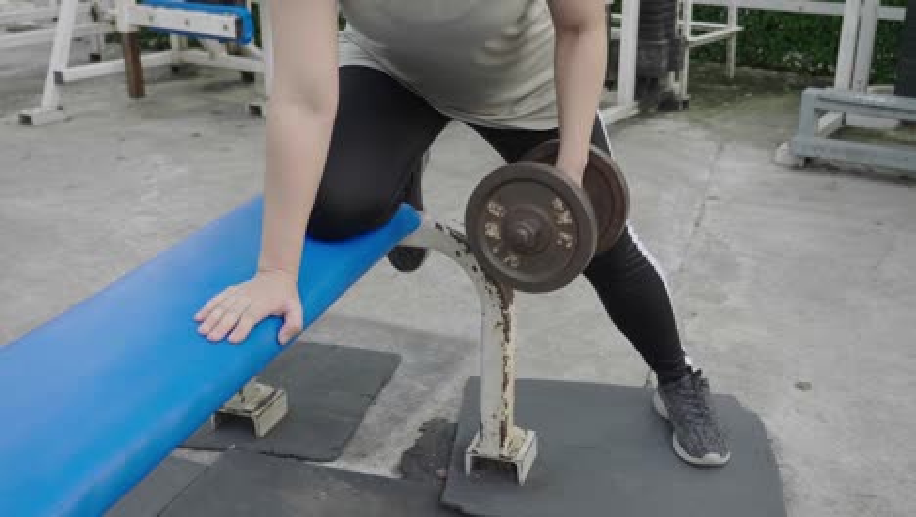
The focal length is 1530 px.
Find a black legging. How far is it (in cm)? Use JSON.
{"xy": [400, 149], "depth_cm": 257.5}
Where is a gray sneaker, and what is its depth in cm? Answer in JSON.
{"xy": [691, 420], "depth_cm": 283.7}
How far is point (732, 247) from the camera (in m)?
3.885
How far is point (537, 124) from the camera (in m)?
2.638
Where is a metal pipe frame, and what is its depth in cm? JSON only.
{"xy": [492, 359], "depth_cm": 269.7}
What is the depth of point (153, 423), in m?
1.997
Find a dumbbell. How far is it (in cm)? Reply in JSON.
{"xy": [545, 218], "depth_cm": 236.4}
